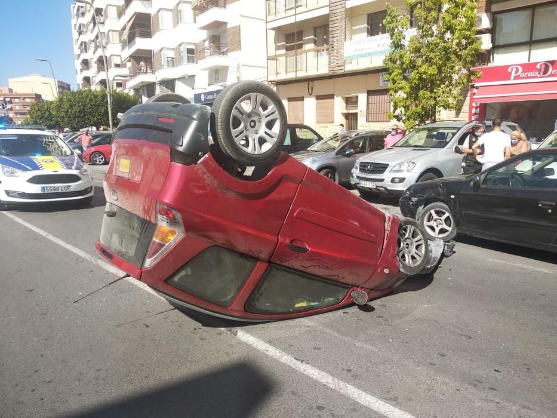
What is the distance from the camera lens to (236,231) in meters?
3.02

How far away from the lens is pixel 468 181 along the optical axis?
6.24 meters

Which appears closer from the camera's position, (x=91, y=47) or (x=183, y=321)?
(x=183, y=321)

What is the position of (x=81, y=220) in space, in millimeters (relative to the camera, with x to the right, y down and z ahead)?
(-3849, 216, 8297)

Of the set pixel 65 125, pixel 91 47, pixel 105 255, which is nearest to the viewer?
pixel 105 255

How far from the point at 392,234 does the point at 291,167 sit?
1480 mm

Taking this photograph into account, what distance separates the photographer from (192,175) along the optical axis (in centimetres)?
283

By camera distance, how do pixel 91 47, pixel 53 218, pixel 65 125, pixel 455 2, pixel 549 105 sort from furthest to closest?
pixel 91 47 → pixel 65 125 → pixel 549 105 → pixel 455 2 → pixel 53 218

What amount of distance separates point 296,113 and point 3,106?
22.7m

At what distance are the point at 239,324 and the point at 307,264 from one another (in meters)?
0.88

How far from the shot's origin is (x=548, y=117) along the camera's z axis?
15.5 m

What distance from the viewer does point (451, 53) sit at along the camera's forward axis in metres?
12.9

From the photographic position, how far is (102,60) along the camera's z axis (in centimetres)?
5572

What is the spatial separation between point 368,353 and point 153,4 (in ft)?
134

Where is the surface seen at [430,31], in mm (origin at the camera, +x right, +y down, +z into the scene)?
(4641, -5396, 12945)

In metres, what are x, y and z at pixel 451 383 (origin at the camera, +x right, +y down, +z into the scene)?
(1.17, 1.18, 2.87)

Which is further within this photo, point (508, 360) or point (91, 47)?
point (91, 47)

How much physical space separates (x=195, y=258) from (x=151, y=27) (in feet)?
141

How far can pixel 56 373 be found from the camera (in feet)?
9.95

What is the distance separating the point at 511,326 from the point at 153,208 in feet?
10.5

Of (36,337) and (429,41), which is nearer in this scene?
(36,337)

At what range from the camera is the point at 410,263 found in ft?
15.6

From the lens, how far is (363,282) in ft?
13.0
